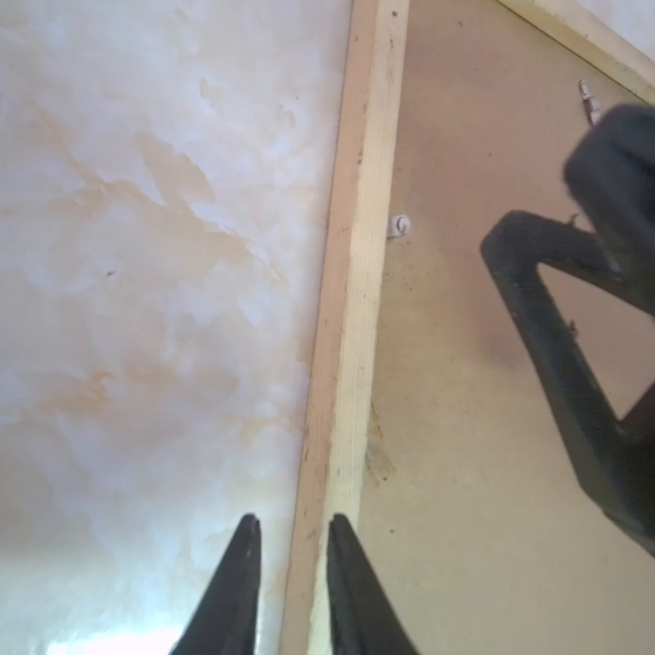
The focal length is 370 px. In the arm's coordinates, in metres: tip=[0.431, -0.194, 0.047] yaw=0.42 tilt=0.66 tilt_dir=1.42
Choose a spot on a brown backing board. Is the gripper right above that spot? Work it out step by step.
Brown backing board: pixel (507, 569)
Where the gripper would land: (247, 492)
Offset right in the picture ~ 0.122 m
Offset up in the picture ~ -0.047 m
Picture right, in the arm's axes = (cos(yaw), sin(yaw)) = (cos(0.42), sin(0.42)) = (0.913, 0.408)
Picture up, in the arm's axes = (-sin(yaw), cos(yaw)) = (-0.408, 0.913)
Move = offset right * picture right + offset up * picture up = 0.122 * (0.913, 0.408) + (-0.047) * (-0.408, 0.913) = (0.131, 0.007) m
Target = tip + move = (0.431, -0.194) + (0.131, 0.007) = (0.562, -0.187) m
Distance to move = sqrt(0.131**2 + 0.007**2) = 0.131 m
Lined up (within 0.02 m)? 0.131 >= 0.02, so no
